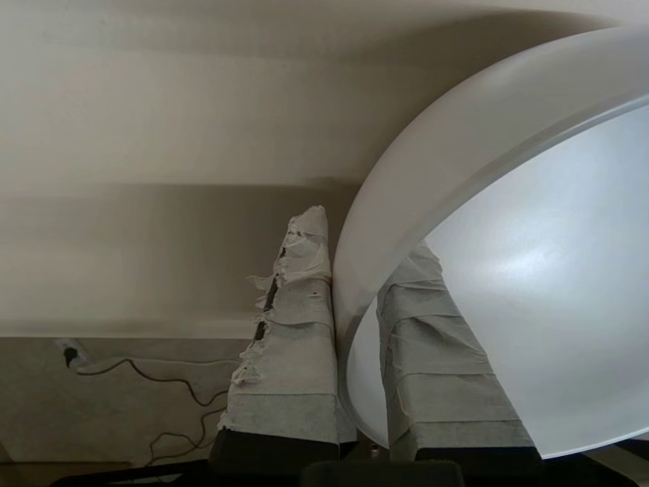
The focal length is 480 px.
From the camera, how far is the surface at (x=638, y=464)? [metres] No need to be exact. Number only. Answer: 0.47
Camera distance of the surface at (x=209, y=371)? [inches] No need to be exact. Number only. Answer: 65
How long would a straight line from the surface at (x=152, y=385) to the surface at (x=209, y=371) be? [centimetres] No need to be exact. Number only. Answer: 20
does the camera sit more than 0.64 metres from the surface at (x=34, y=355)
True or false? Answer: true
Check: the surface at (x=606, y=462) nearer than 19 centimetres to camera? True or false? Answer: false
